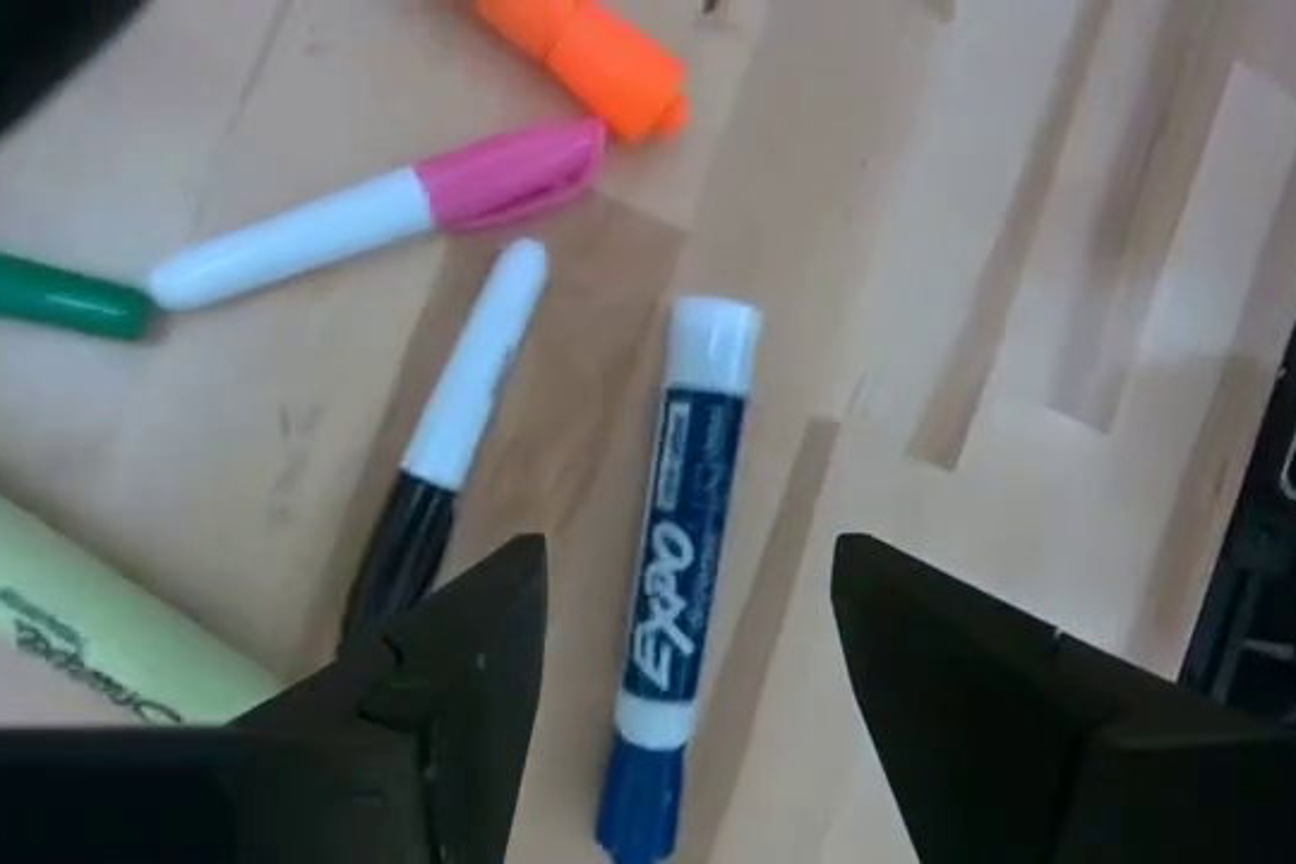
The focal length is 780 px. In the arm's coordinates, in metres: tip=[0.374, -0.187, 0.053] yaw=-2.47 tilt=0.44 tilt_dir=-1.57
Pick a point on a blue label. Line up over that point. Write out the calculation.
Blue label: pixel (694, 452)
Going straight down, the gripper lands at: (594, 527)
Error right in the image ≈ 0.017 m
Error up in the image ≈ 0.016 m
Image right, in the arm's axes = (cos(yaw), sin(yaw)) = (cos(-2.47), sin(-2.47)) = (-0.783, -0.622)
Image up, in the arm's axes = (-sin(yaw), cos(yaw)) = (0.622, -0.783)
Move = error right × image right + error up × image up = 0.017 × (-0.783, -0.622) + 0.016 × (0.622, -0.783) = (-0.003, -0.023) m
Target = tip + move = (0.374, -0.187) + (-0.003, -0.023) = (0.371, -0.210) m
Distance to move = √((-0.003)² + (-0.023)²) = 0.023 m
Lined up before moving (within 0.02 m)? 0.023 ≥ 0.02, so no
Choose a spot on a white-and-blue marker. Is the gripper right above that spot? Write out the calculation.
White-and-blue marker: pixel (714, 325)
Going straight down, the gripper lands at: (594, 527)
Error right in the image ≈ 0.020 m
Error up in the image ≈ 0.041 m
Image right, in the arm's axes = (cos(yaw), sin(yaw)) = (cos(-2.47), sin(-2.47)) = (-0.783, -0.622)
Image up, in the arm's axes = (-sin(yaw), cos(yaw)) = (0.622, -0.783)
Move = error right × image right + error up × image up = 0.020 × (-0.783, -0.622) + 0.041 × (0.622, -0.783) = (0.010, -0.045) m
Target = tip + move = (0.374, -0.187) + (0.010, -0.045) = (0.384, -0.232) m
Distance to move = √(0.010² + (-0.045)²) = 0.046 m
Lined up (within 0.02 m)? 0.046 ≥ 0.02, so no
